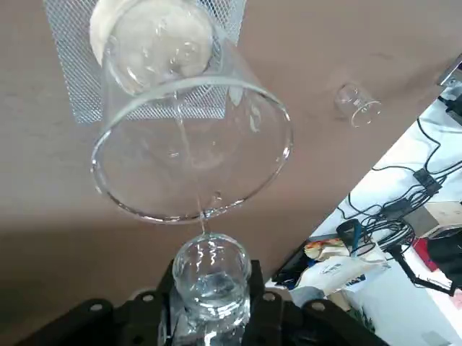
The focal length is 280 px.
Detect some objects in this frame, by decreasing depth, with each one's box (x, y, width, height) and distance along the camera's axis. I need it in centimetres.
black cable bundle: [337, 119, 125, 134], 93.9 cm
metal wire mesh: [44, 0, 201, 123], 17.0 cm

